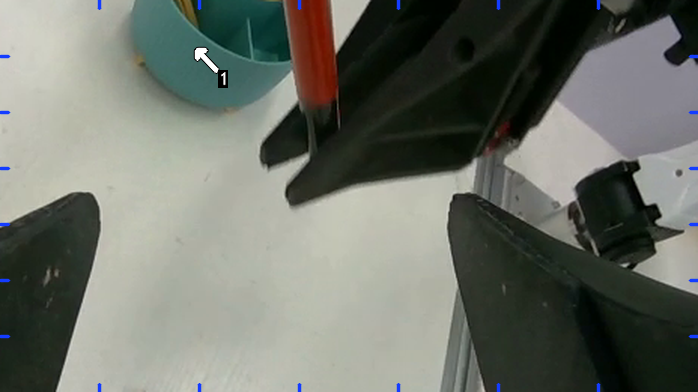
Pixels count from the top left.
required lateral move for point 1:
Left.
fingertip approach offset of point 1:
25 cm.
